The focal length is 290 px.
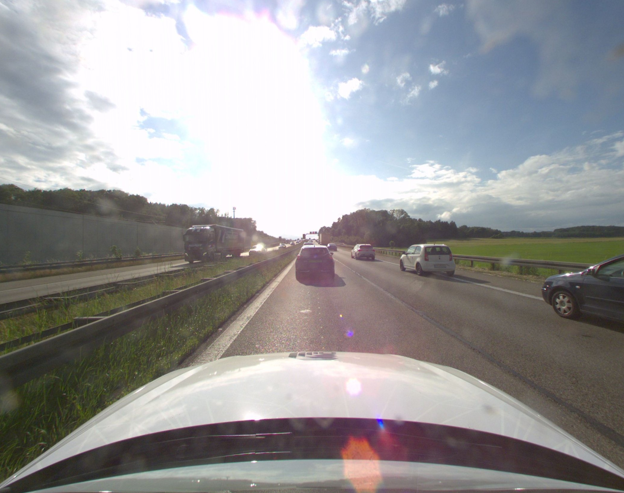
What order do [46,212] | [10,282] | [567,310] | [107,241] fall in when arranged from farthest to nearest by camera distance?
1. [107,241]
2. [46,212]
3. [10,282]
4. [567,310]

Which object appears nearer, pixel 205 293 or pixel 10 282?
pixel 205 293

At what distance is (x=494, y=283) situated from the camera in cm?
1064

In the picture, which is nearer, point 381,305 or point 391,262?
point 381,305

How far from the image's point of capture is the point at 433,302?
24.3ft

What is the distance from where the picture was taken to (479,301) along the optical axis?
298 inches

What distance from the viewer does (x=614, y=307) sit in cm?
494

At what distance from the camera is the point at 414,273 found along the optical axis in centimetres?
1430

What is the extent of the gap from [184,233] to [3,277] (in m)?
40.4

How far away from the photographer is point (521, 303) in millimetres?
7183

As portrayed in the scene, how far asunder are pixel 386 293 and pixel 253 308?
399 centimetres

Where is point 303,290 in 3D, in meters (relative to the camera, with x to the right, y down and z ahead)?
(-0.29, 1.42, 9.46)

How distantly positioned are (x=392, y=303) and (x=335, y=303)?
1.44m

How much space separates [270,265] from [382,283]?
642cm

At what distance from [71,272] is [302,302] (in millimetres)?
23531

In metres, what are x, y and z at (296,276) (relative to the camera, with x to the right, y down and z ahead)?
(-0.73, 1.38, 13.45)

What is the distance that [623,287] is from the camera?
4.78 meters

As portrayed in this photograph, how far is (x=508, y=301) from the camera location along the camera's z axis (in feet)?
24.9

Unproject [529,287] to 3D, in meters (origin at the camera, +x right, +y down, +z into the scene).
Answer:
(7.13, 1.33, 9.64)

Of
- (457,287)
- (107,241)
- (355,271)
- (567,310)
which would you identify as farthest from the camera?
(107,241)

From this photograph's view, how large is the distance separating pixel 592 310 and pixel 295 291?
6989 millimetres

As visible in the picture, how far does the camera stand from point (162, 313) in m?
4.51

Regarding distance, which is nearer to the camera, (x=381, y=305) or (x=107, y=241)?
(x=381, y=305)
